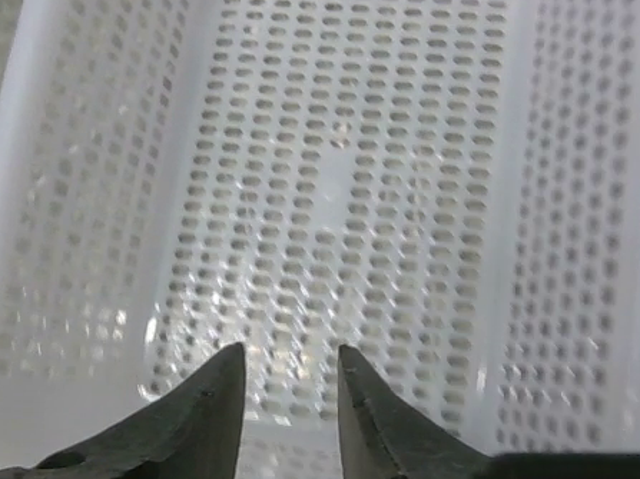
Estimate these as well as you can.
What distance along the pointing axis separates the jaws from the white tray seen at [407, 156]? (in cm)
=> Roughly 18.3 cm.
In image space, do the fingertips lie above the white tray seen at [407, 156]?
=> No.
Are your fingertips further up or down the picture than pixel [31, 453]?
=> Up.
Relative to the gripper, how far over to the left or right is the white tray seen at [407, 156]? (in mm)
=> Right: 60 mm.
